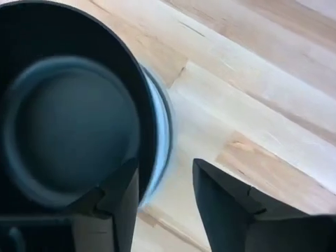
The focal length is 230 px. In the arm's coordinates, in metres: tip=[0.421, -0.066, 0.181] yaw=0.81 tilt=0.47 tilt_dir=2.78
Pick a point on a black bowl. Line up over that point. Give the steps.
Black bowl: pixel (32, 113)
Where the gripper would land: (182, 155)
Gap right in the picture ≈ -0.133 m
Gap up in the picture ≈ 0.042 m
Picture right, in the arm's axes = (cos(yaw), sin(yaw)) = (cos(0.81), sin(0.81)) = (0.689, 0.724)
Picture up, in the arm's axes = (-sin(yaw), cos(yaw)) = (-0.724, 0.689)
Move = gap right × picture right + gap up × picture up = -0.133 × (0.689, 0.724) + 0.042 × (-0.724, 0.689) = (-0.122, -0.067) m
Goal = tip + move = (0.421, -0.066) + (-0.122, -0.067) = (0.299, -0.133) m
Length of the move = √((-0.122)² + (-0.067)²) = 0.139 m
Lined up before moving (within 0.02 m)? 0.139 ≥ 0.02, so no
